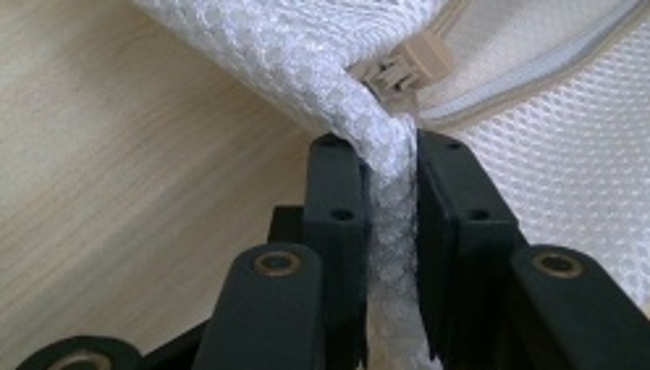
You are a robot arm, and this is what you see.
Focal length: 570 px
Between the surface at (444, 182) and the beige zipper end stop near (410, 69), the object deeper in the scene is the beige zipper end stop near (410, 69).
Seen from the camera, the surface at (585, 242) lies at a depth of 14.0cm.
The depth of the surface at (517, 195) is 15.4cm.
